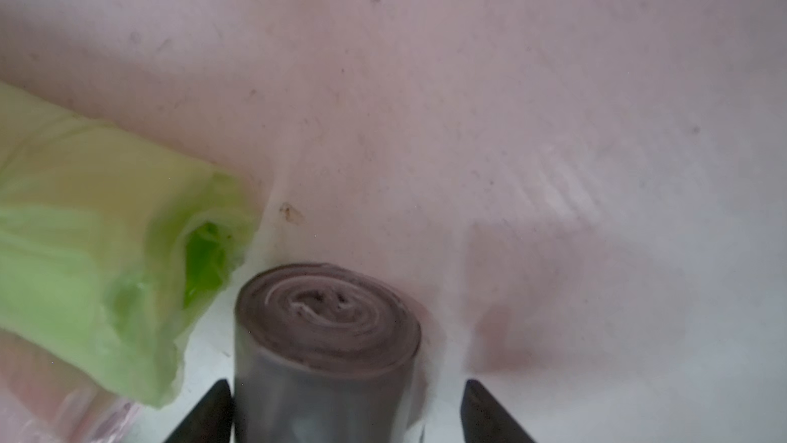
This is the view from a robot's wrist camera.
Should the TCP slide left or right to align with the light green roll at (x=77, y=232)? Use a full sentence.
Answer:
For alignment with the light green roll at (x=77, y=232), the direction of travel is left.
